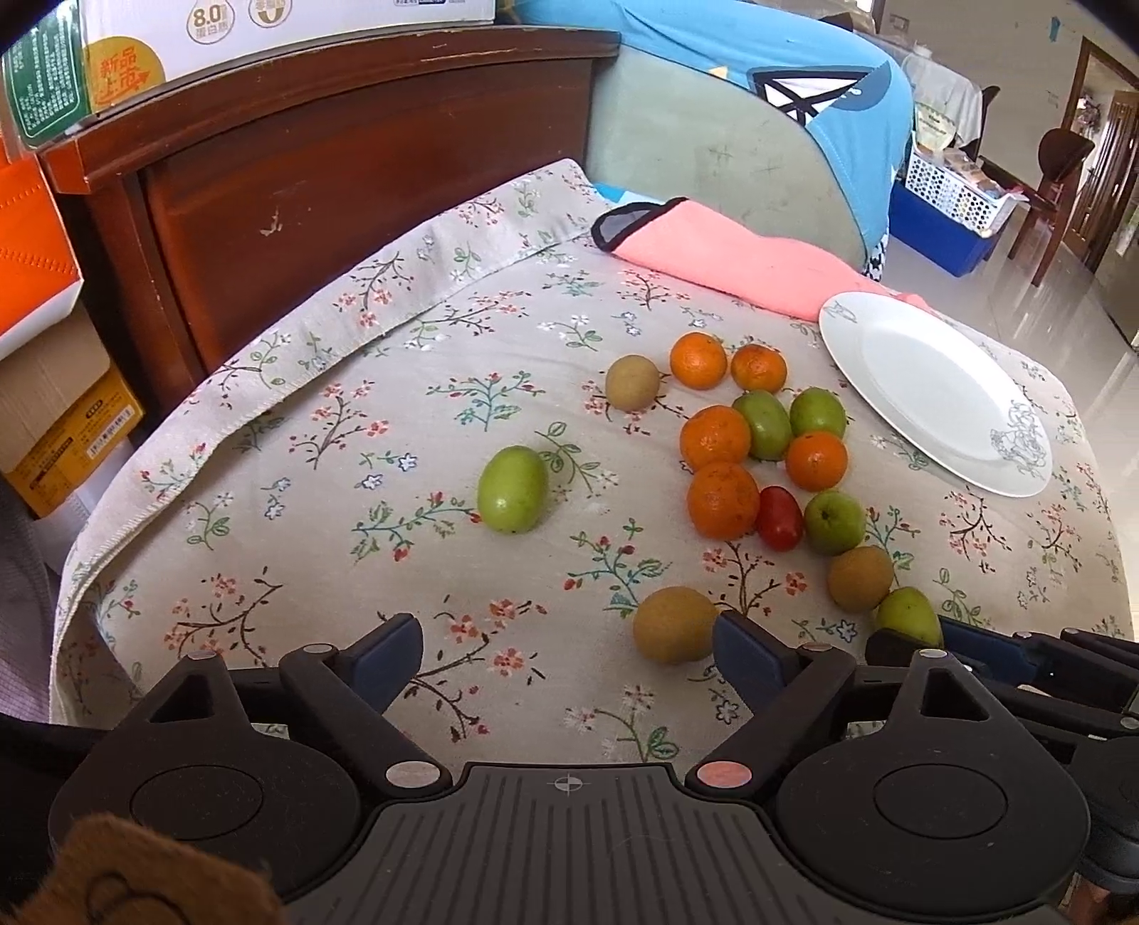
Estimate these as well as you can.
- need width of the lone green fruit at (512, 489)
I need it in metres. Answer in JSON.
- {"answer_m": 0.028}
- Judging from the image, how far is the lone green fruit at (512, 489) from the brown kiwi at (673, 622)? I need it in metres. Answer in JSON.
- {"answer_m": 0.078}
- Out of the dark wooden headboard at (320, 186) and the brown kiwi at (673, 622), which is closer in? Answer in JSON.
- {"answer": "brown kiwi"}
